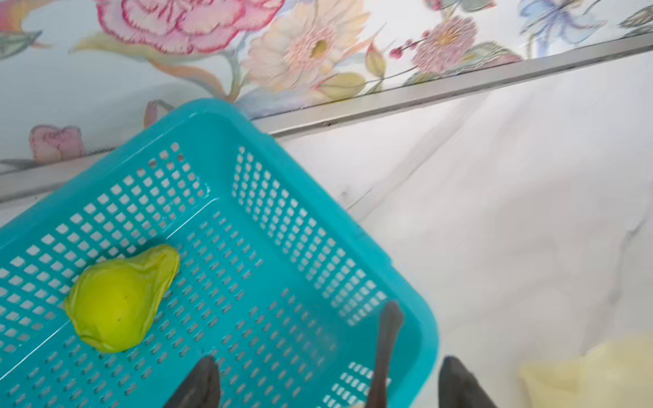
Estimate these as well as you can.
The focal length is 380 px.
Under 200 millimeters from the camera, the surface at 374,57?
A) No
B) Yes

A

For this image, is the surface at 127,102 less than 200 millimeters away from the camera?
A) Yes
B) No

B

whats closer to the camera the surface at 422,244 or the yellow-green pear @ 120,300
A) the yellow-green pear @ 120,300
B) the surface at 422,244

A

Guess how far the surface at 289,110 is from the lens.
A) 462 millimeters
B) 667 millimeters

A

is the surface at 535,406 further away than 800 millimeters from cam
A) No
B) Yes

A

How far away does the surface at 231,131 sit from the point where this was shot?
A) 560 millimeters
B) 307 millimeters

B

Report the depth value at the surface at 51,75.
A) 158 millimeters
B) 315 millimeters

B

